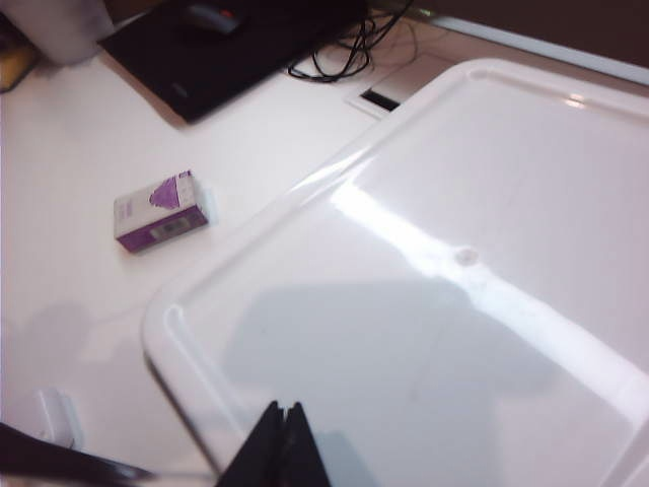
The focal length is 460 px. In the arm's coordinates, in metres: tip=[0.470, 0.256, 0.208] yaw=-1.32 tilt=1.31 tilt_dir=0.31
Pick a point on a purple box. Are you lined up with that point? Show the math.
Purple box: pixel (164, 211)
Spot straight below the gripper: below the image
Offset right in the image ≈ -0.171 m
Offset up in the image ≈ 0.249 m
Image right, in the arm's axes = (cos(yaw), sin(yaw)) = (cos(-1.32), sin(-1.32)) = (0.248, -0.969)
Image up, in the arm's axes = (-sin(yaw), cos(yaw)) = (0.969, 0.248)
Move = offset right · image right + offset up · image up = -0.171 · (0.248, -0.969) + 0.249 · (0.969, 0.248) = (0.199, 0.227) m
New position = tip + move = (0.470, 0.256) + (0.199, 0.227) = (0.669, 0.483) m
Length of the move = √(0.199² + 0.227²) = 0.302 m
Lined up (within 0.02 m)? 0.302 ≥ 0.02, so no
